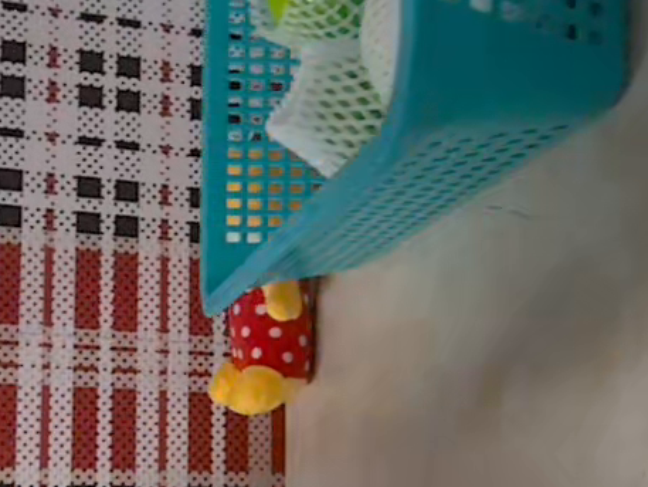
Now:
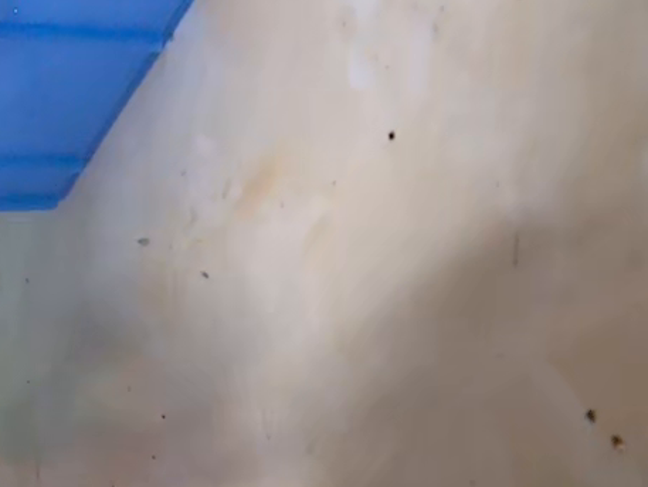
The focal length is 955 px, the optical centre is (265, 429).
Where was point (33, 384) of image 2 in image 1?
out of view
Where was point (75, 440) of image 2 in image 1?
out of view
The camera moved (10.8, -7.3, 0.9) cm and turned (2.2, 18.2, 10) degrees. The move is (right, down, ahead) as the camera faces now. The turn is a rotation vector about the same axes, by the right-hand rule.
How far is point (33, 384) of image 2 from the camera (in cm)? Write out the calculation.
In image 1: out of view, so can't triangulate
Estimated depth ≈ 34.5 cm
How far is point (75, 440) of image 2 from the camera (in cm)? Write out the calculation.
In image 1: out of view, so can't triangulate
Estimated depth ≈ 31.5 cm
